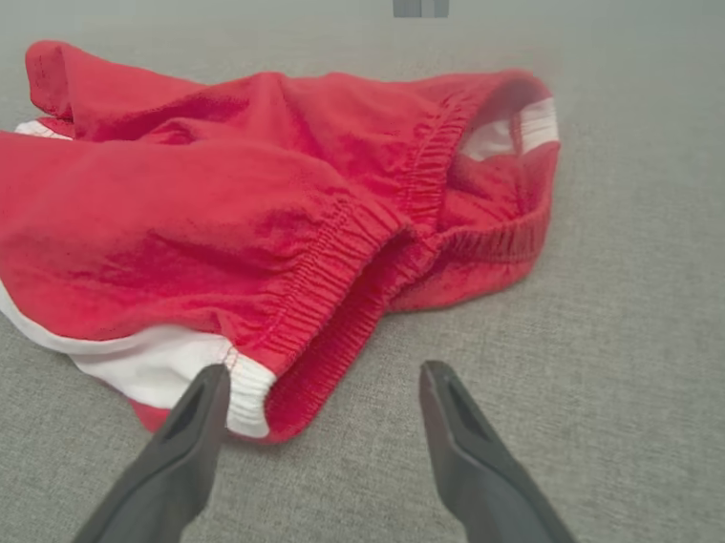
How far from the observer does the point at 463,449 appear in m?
0.081

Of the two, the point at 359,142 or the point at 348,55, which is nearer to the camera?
the point at 359,142

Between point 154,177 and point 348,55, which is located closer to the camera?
point 154,177

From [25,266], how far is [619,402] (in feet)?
0.687

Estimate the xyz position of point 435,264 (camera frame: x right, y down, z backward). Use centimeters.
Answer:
(2.4, -0.2, -16.6)

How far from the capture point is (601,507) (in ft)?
0.414

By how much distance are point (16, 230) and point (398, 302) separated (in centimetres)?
14.5

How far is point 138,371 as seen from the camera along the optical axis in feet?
0.491

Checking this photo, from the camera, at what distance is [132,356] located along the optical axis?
0.151 metres

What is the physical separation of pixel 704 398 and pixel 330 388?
0.365ft

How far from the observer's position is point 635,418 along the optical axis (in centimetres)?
14.1

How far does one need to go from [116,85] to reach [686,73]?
0.309 metres

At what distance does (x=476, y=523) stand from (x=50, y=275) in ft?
0.540

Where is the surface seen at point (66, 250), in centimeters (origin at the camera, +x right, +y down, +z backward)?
(-10.7, -0.8, -15.8)

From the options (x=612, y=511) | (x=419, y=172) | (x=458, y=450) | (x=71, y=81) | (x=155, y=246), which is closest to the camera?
(x=458, y=450)

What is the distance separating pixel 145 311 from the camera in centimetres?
14.9

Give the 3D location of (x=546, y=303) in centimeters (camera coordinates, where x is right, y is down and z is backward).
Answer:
(6.4, 1.2, -17.0)

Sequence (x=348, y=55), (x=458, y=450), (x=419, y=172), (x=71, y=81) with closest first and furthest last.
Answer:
(x=458, y=450)
(x=419, y=172)
(x=71, y=81)
(x=348, y=55)

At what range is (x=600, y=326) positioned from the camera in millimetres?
162

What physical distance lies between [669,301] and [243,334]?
0.143 m

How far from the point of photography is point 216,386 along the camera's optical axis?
0.299 feet

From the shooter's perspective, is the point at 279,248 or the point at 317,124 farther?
the point at 317,124

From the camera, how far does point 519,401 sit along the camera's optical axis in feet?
0.484
